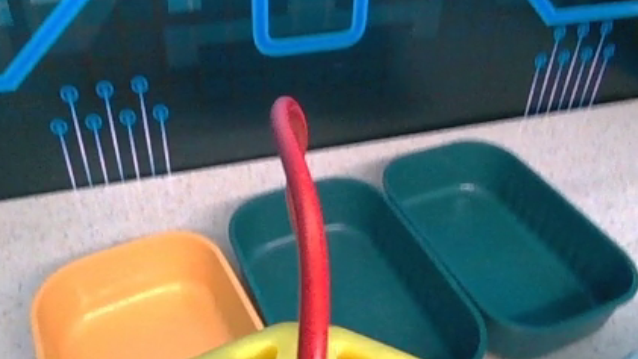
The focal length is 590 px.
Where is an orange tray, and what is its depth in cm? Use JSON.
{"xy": [141, 306], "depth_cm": 55.1}
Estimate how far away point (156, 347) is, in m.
0.517
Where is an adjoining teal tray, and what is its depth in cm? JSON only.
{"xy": [546, 276], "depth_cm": 59.2}
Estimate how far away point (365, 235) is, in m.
0.624
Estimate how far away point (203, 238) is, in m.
0.539
